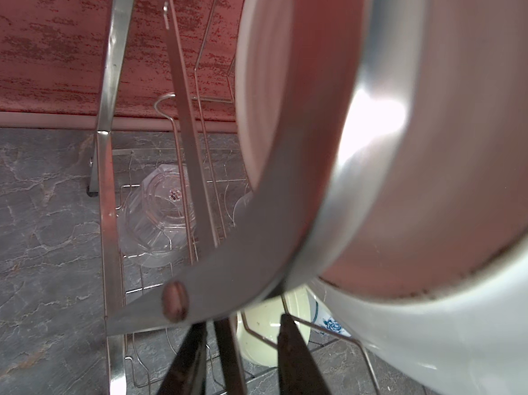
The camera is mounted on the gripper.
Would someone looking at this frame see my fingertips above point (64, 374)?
yes
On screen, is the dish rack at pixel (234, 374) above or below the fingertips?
below
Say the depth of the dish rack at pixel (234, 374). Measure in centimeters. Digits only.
9.2
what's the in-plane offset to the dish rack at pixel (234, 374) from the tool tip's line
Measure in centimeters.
left: 0.1, down: 0.8
